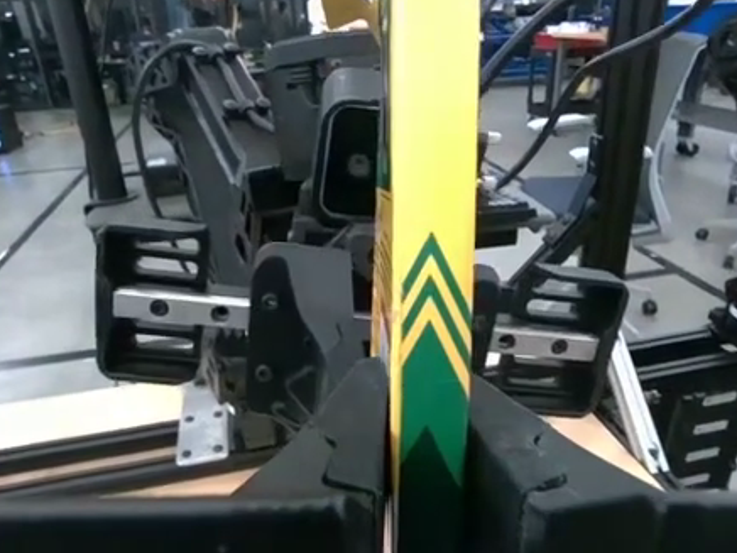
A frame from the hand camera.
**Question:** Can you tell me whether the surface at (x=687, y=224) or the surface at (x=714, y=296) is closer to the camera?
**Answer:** The surface at (x=714, y=296).

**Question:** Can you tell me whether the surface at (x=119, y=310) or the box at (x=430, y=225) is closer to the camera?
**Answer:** The box at (x=430, y=225).

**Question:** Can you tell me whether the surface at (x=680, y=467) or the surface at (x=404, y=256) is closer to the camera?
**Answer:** The surface at (x=404, y=256).

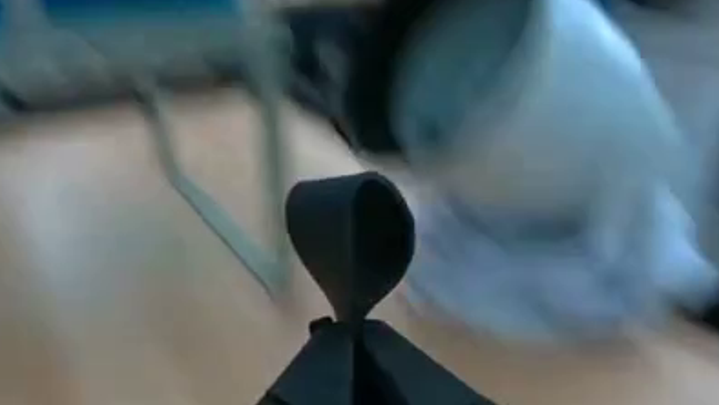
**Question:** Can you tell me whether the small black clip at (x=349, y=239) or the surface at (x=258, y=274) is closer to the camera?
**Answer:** The small black clip at (x=349, y=239).

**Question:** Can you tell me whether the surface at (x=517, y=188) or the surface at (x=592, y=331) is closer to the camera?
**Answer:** The surface at (x=517, y=188).

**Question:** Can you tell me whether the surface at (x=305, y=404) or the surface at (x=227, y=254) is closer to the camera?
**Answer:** The surface at (x=305, y=404).

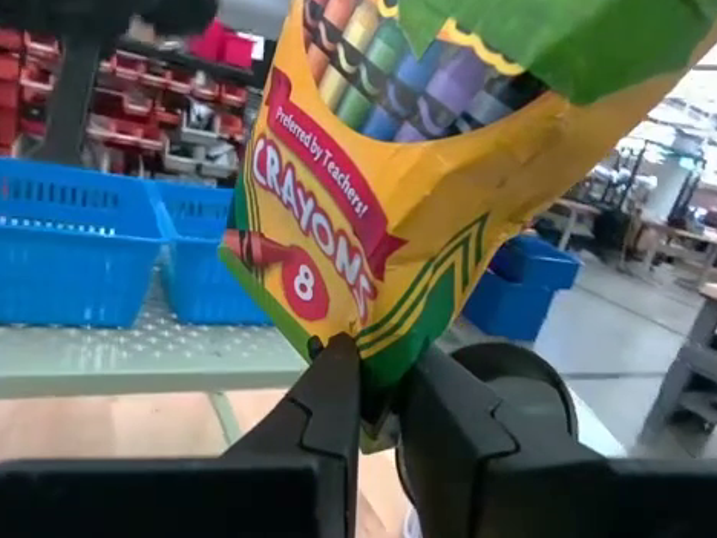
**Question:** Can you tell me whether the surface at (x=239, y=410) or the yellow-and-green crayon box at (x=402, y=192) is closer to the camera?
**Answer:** The yellow-and-green crayon box at (x=402, y=192).

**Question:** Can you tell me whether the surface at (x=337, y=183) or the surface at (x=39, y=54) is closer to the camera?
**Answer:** The surface at (x=337, y=183).

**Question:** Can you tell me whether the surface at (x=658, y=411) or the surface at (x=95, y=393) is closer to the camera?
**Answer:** The surface at (x=95, y=393).

